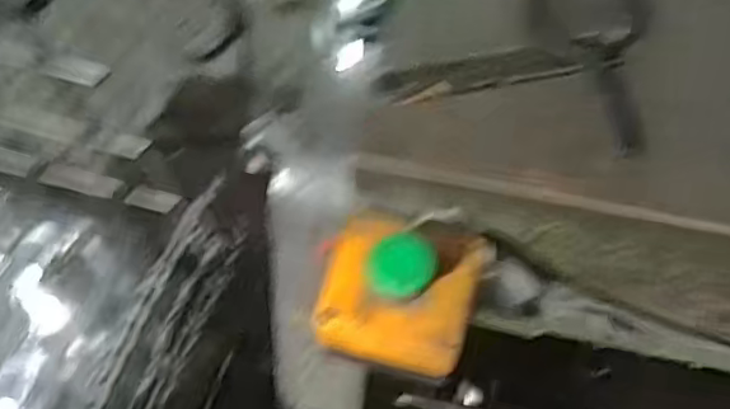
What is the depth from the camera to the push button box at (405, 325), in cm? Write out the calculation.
Edge pixels: (323, 273), (472, 309)
Real span across the line of sight ≈ 8.5 cm
Span in pixels = √((472 − 323)² + (309 − 273)²) = 153 px
Focal length ≈ 730 px
Depth = focal length × real span / span in pixels = 730 × 8.5 / 153 = 40.6 cm
